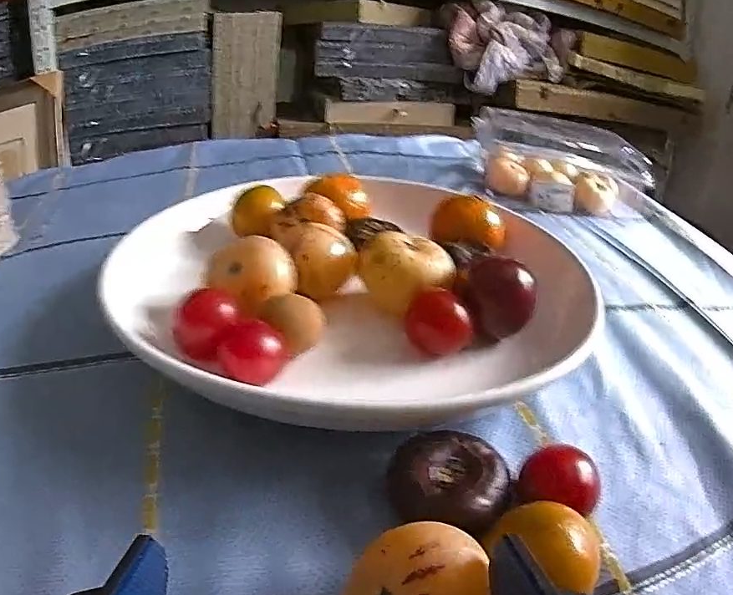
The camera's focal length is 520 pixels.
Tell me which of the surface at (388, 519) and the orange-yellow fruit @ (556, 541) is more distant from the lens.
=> The surface at (388, 519) is farther.
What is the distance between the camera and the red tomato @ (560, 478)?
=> Maybe 0.154 m.
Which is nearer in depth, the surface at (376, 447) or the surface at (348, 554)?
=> The nearer one is the surface at (348, 554).
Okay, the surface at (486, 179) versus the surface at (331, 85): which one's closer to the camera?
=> Should be the surface at (486, 179).
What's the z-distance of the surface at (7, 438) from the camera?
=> Approximately 0.178 m.
